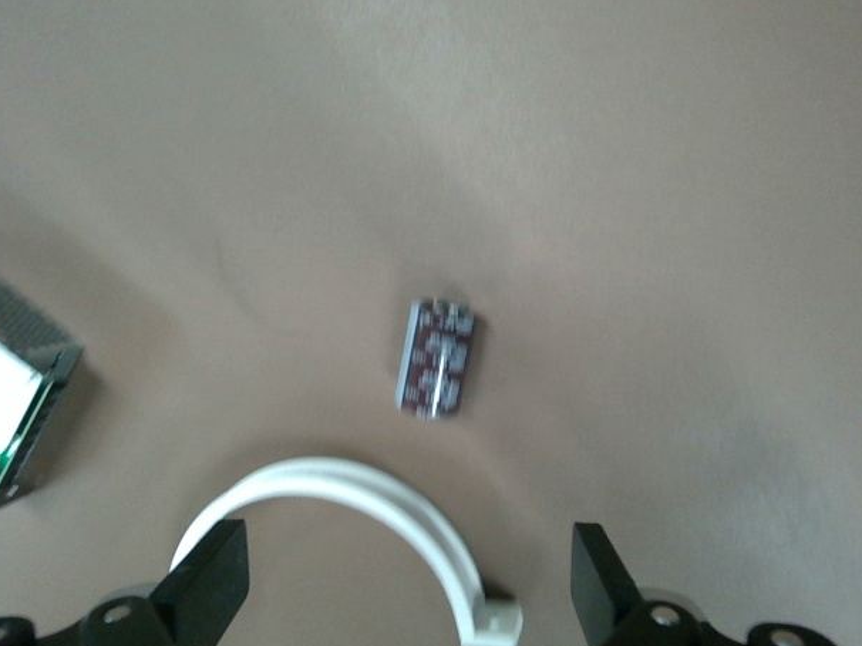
Seen from the wrist camera, the small dark purple-banded electrolytic capacitor at pixel (440, 357) sits off the gripper axis vertically, at 5.0 centimetres up.
From the end effector fingertips to the white curved plastic bracket at pixel (369, 502) it is 9.4 centimetres.
The approach-axis offset between the TCP and the small dark purple-banded electrolytic capacitor at pixel (440, 357) is 7.4 centimetres.
